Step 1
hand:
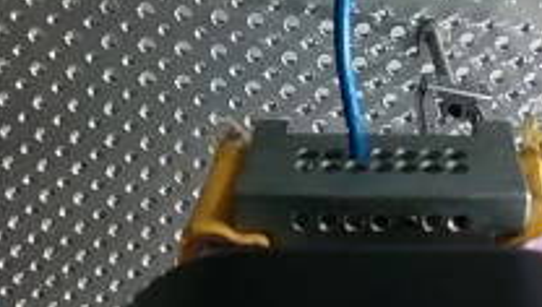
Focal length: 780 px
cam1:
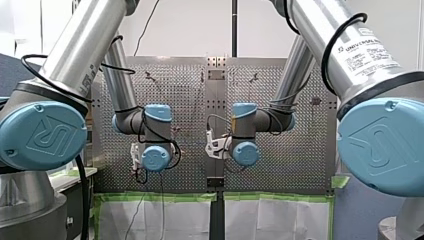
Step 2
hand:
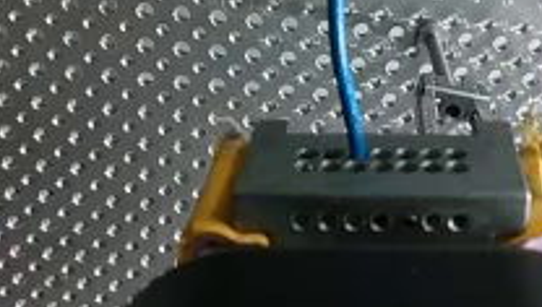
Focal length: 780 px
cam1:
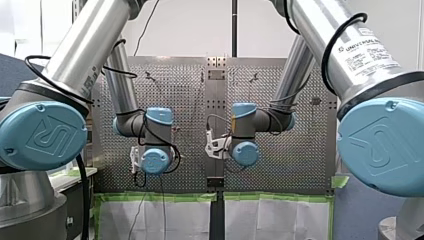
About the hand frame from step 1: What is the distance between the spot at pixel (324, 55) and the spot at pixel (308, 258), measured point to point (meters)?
0.363

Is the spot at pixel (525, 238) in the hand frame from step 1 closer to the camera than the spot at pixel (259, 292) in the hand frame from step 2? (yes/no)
No.

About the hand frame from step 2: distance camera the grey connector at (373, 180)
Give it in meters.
0.119

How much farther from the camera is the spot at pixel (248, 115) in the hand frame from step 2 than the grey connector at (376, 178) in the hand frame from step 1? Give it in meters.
0.343

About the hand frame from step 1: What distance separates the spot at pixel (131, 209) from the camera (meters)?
0.495

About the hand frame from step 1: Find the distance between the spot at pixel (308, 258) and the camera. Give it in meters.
0.087

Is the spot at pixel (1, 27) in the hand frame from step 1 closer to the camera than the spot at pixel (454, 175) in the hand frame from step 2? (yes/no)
No.

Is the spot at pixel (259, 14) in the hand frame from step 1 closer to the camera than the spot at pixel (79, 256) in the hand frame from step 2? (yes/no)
Yes.

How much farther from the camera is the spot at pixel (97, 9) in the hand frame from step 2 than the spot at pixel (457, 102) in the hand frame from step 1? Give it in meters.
0.128

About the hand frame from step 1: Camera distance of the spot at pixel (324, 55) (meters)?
0.443

